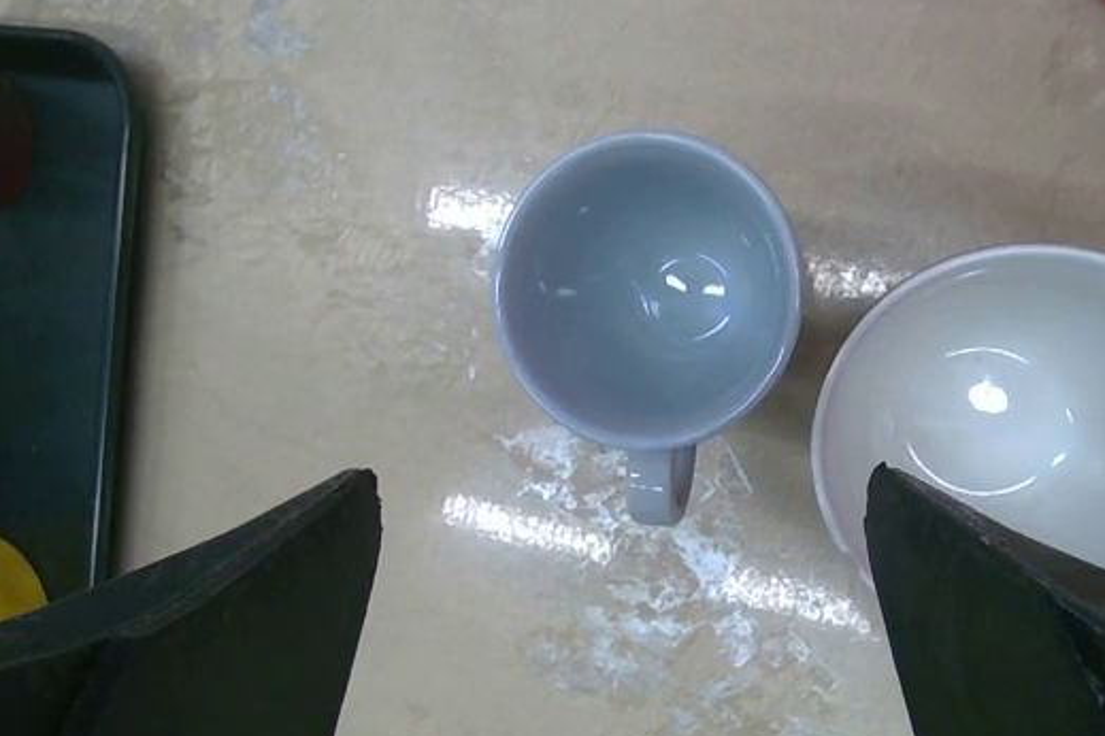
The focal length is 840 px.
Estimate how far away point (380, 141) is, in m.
0.344
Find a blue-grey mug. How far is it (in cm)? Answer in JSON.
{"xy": [646, 277], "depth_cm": 29.6}
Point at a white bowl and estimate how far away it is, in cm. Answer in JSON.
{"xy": [1048, 383], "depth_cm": 28.0}
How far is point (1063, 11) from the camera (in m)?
0.280
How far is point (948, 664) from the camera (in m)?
0.111
